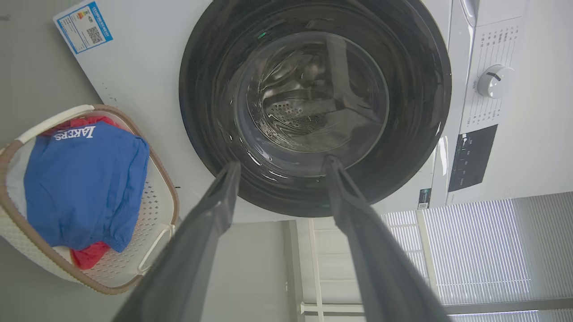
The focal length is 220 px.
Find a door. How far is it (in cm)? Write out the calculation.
Pixel: (201, 89)
Endpoints: (181, 108), (448, 108)
Size in the image = 448 − 181 = 267 px
True size ≈ 49.1 cm
Distance = focal length × true size ÷ size in the image = 220 × 49.1 ÷ 267 = 40.5 cm
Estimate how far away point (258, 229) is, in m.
1.332
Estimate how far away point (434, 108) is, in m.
0.373
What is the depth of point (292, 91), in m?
0.468
